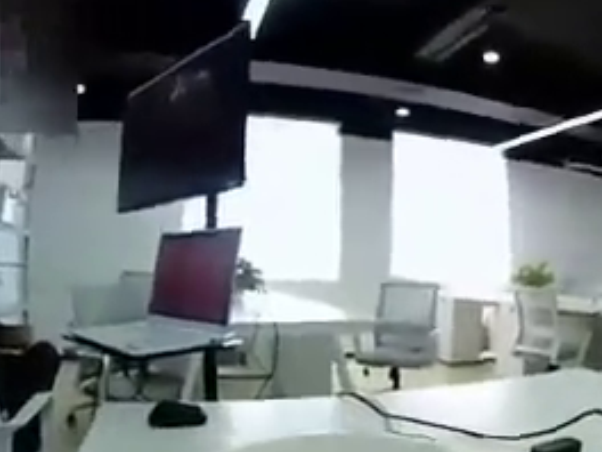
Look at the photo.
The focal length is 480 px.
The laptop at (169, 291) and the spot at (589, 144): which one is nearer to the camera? the laptop at (169, 291)
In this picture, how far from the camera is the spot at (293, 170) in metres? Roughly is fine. 4.9 m
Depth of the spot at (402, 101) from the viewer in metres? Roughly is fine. 5.3 m
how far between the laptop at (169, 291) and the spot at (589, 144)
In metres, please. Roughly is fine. 6.1 m
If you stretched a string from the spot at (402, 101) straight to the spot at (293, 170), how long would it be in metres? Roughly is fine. 1.5 m
